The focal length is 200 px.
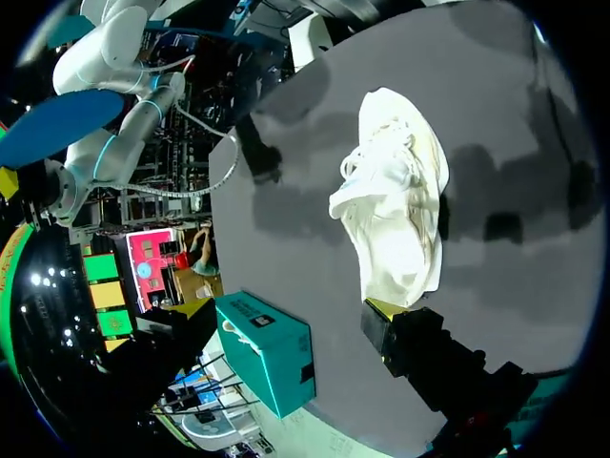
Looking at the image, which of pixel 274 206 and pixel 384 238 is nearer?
pixel 384 238

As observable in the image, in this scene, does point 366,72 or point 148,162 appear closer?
point 366,72

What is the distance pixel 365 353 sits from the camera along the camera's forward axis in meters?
0.329

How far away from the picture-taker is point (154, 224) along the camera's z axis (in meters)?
1.884

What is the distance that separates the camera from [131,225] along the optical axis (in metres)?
1.668

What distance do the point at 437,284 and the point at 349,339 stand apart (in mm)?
220

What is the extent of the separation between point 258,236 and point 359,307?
1.150 ft

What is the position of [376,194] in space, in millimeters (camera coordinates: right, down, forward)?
(53, -24, 131)

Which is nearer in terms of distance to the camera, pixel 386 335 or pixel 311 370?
pixel 386 335

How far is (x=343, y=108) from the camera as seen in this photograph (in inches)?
12.08

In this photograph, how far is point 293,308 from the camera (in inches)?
19.35

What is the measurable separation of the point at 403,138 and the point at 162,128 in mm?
2591

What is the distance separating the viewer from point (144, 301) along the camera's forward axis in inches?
147.31

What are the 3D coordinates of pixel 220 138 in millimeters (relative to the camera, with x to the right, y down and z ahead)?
(-993, -1142, 2260)

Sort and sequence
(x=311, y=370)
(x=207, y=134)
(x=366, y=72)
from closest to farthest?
(x=366, y=72) < (x=311, y=370) < (x=207, y=134)

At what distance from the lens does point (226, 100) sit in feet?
7.624

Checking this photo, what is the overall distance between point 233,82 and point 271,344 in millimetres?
3218

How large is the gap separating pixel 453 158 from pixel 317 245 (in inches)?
11.46

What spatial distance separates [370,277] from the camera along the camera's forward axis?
21.8 cm

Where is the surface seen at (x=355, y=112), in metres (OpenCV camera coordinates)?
(0.096, -0.197, 0.293)

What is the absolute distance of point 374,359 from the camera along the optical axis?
313 millimetres

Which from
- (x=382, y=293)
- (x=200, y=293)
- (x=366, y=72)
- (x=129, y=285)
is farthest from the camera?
(x=129, y=285)

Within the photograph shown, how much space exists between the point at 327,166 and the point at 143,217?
225.9cm
